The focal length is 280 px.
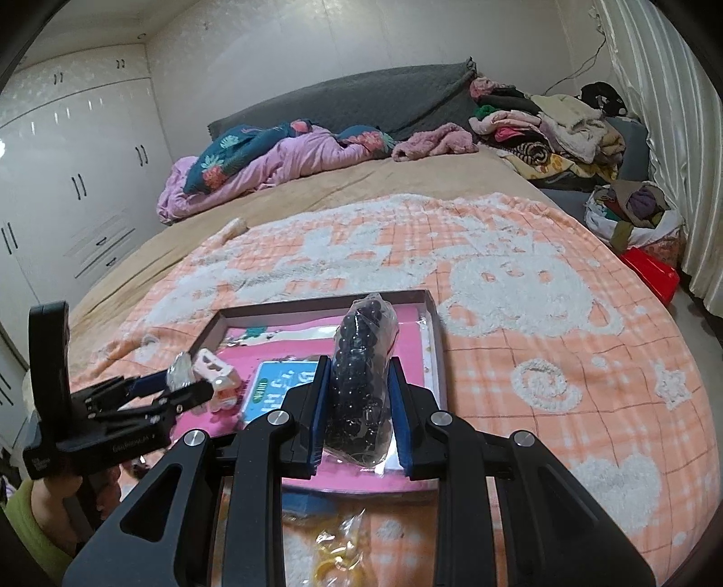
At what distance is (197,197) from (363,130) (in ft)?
3.332

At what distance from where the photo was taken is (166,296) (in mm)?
549

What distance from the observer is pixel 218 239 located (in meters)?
0.728

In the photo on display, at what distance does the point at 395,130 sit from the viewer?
1.631m

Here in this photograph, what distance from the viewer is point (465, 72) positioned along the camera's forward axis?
1320 millimetres

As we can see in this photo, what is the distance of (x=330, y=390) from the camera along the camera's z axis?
4.20 inches

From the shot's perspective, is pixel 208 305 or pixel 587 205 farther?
pixel 587 205

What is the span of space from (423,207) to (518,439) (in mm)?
643

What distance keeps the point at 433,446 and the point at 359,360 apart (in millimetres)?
49

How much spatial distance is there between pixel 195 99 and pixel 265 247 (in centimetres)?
247.6

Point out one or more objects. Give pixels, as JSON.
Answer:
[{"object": "green sleeve", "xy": [28, 528]}]

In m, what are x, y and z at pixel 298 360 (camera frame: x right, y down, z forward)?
(-0.070, 0.074, 0.310)

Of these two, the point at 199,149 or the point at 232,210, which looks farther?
the point at 199,149

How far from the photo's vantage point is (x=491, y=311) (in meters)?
0.313

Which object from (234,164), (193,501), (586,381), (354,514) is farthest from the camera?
(234,164)

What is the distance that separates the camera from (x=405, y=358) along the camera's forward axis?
0.945 ft

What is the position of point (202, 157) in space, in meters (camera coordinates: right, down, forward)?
(-0.887, -0.789, 1.246)

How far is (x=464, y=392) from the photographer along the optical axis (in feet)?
0.769
